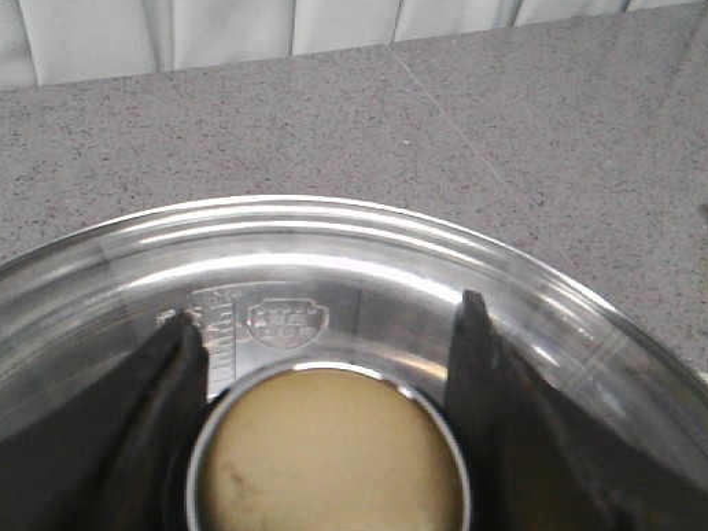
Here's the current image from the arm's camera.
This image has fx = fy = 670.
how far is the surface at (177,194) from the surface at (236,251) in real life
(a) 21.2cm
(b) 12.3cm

a

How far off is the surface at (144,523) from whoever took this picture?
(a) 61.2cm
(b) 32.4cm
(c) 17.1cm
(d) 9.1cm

d

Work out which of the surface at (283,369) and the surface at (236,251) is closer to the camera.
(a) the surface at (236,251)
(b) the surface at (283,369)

b

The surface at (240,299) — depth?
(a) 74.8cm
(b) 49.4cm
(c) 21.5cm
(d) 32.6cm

c

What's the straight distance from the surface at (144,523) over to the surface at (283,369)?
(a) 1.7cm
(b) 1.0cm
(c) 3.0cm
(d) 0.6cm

c

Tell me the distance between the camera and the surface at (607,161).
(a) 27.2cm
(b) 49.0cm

b

